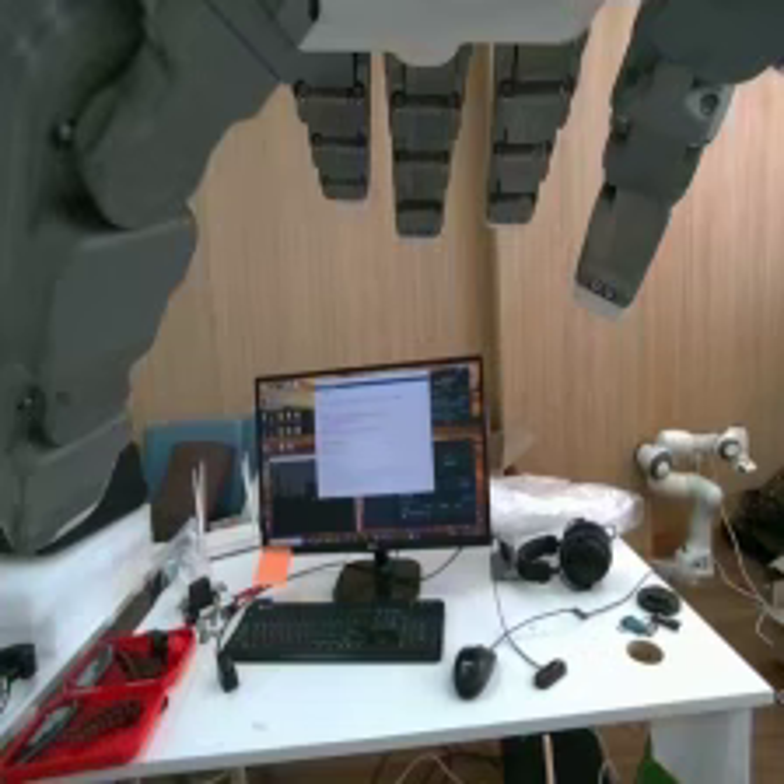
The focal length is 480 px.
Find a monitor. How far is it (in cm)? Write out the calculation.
Location: (376, 456)
Opposite edges: (259, 485), (489, 474)
Apparent span = √((489 - 259)² + (485 - 474)²) = 230 px
Physical span ≈ 53.4 cm
Depth = focal length · physical span / apparent span = 480 · 53.4 / 230 = 111.4 cm
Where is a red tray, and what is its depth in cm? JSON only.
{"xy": [152, 708], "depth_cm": 79.7}
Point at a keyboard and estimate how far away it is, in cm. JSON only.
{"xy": [337, 631], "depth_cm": 95.6}
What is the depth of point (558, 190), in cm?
252.5
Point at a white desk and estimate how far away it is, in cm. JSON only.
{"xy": [565, 701], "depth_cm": 76.5}
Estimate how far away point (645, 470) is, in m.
2.486
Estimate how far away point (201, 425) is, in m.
2.569
